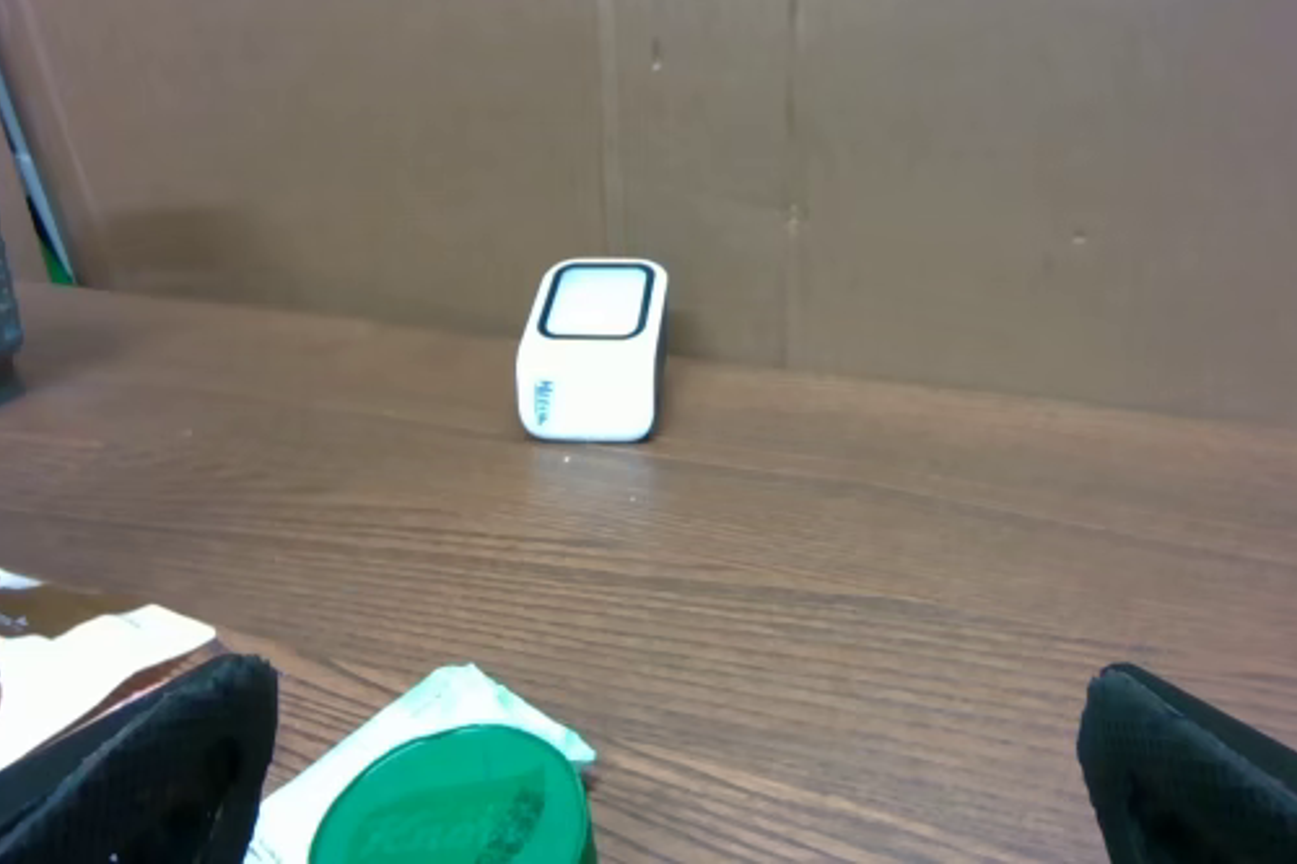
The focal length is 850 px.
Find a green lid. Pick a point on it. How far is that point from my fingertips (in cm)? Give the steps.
Where the fingertips would meet: at (681, 702), depth: about 9.5 cm
Green lid: at (468, 797), depth: about 20.9 cm
Ahead = object depth - fingertip depth = 20.9 - 9.5 = 11.4 cm
Right of the fingertips: about -5.3 cm
Down from the fingertips: about 6.6 cm
Total distance = sqrt(ahead^2 + right^2 + down^2) = sqrt(11.4^2 + (-5.3)^2 + 6.6^2) = 14.2 cm
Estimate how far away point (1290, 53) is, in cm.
46.5
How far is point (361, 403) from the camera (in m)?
0.616
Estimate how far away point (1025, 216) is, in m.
0.552
